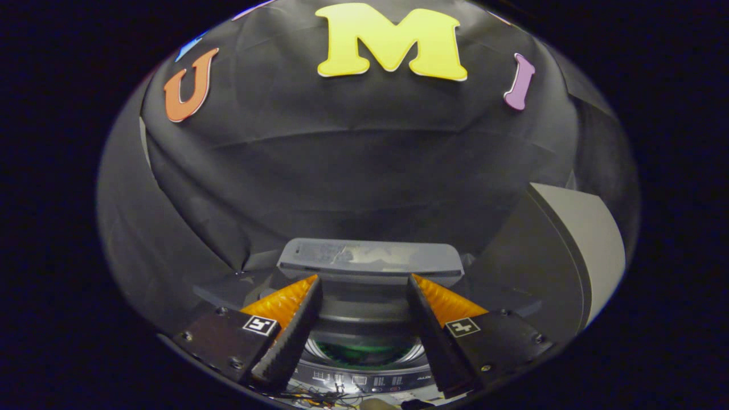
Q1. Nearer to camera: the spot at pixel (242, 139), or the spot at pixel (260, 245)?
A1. The spot at pixel (242, 139)

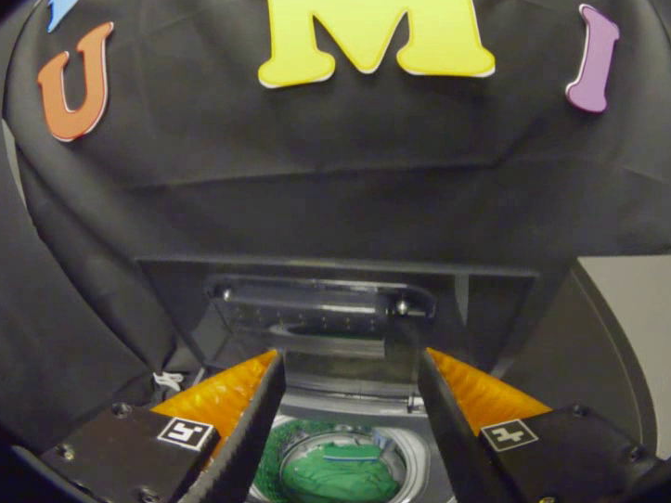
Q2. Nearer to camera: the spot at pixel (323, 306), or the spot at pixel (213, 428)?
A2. The spot at pixel (213, 428)

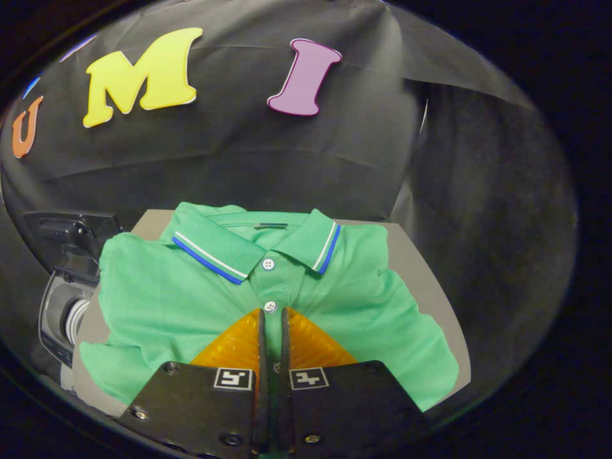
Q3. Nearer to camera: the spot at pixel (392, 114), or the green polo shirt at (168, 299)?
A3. The green polo shirt at (168, 299)

